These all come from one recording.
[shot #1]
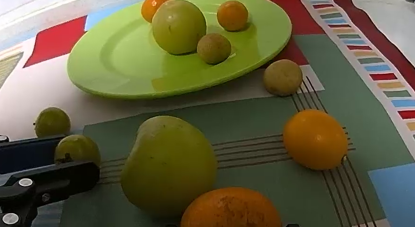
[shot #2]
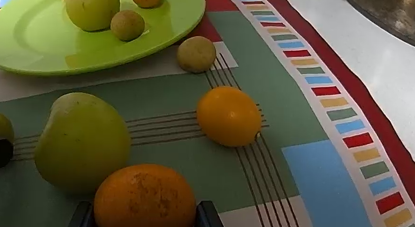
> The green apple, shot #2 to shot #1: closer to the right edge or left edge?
Right edge.
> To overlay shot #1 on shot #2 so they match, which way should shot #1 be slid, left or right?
Left.
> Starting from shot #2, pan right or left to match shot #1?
Left.
